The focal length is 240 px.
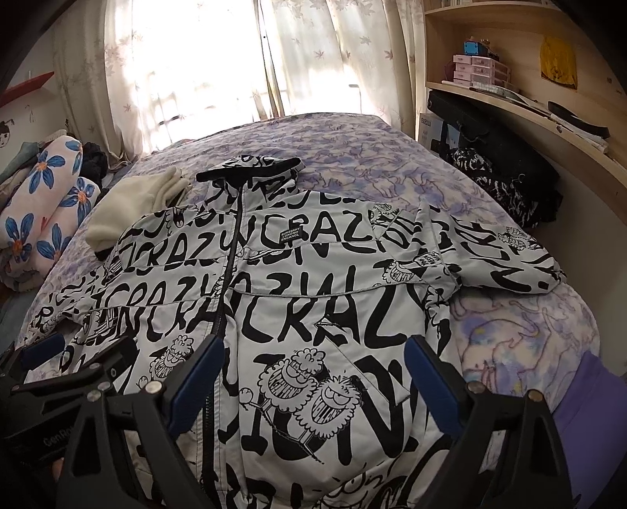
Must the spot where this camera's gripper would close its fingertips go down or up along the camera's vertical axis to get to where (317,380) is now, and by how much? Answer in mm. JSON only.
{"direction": "down", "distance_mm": 72}

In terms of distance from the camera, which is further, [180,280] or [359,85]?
[359,85]

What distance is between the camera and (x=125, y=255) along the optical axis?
16.25 inches

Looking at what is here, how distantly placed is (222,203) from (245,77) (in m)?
1.052

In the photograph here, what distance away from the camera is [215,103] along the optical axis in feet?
3.568

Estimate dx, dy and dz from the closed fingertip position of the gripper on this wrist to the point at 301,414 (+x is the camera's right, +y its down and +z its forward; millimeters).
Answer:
(-13, 95, 61)

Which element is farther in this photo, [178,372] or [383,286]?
[383,286]

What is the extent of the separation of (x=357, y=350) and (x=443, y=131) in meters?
1.231

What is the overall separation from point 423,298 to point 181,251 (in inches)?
17.36

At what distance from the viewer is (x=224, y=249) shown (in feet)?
1.394

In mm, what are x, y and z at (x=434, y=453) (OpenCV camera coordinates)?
(106, 162, 145)

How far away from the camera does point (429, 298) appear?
27.3 cm

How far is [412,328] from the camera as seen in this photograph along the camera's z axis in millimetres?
254

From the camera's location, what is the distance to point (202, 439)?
17.4 cm

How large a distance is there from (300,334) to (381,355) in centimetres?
9.3

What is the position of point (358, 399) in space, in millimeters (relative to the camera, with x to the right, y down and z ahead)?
(41, 119, 197)

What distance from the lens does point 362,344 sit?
0.834ft

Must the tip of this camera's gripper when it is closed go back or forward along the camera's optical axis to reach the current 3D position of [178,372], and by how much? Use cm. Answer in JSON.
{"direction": "back", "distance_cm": 5.1}

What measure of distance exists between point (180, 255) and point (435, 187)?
57.7 cm

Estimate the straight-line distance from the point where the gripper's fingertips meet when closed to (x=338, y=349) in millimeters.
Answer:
129

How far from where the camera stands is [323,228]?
0.436m

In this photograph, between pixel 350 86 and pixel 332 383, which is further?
pixel 350 86

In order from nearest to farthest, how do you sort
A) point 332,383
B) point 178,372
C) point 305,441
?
point 178,372
point 305,441
point 332,383

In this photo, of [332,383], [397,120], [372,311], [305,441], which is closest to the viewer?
[305,441]

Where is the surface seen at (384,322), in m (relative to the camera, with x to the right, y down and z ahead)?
(0.082, 0.062, 0.270)

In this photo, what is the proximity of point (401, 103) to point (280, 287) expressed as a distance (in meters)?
1.255

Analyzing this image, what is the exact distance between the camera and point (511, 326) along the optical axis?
228mm
